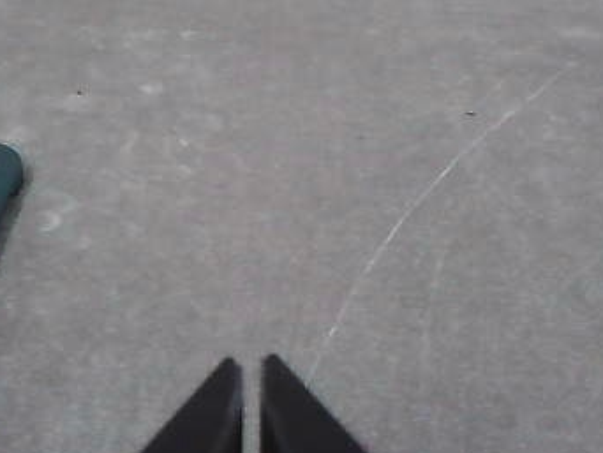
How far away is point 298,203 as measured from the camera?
0.373 m

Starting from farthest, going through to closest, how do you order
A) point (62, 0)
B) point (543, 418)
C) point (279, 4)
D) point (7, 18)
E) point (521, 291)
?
1. point (279, 4)
2. point (62, 0)
3. point (7, 18)
4. point (521, 291)
5. point (543, 418)

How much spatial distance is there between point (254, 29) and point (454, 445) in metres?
0.353

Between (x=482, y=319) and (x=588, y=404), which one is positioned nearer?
(x=588, y=404)

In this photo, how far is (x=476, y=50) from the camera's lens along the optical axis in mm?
545

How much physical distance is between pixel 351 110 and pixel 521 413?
22.1cm

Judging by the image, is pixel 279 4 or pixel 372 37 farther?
pixel 279 4

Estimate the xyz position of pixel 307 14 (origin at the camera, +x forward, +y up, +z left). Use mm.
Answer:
(569, 153, -5)

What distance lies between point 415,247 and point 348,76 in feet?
0.565

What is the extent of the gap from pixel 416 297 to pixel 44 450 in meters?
0.155

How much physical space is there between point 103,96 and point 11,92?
5.0 centimetres

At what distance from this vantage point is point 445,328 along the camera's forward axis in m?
0.313

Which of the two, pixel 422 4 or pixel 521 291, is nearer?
pixel 521 291

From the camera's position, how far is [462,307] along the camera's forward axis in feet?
1.063

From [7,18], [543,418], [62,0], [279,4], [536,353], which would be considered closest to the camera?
[543,418]

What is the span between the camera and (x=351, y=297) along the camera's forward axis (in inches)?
12.66

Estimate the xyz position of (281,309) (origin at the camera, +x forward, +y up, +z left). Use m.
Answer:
(0.311, -0.032, 0.008)

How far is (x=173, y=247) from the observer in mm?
335

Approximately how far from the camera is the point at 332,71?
0.496m

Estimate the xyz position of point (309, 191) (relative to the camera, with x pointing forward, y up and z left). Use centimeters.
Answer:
(38.2, 1.7, -0.4)

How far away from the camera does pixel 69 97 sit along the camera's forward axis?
0.433 meters

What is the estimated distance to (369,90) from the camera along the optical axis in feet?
1.572

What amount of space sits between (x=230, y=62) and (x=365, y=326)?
0.241 m
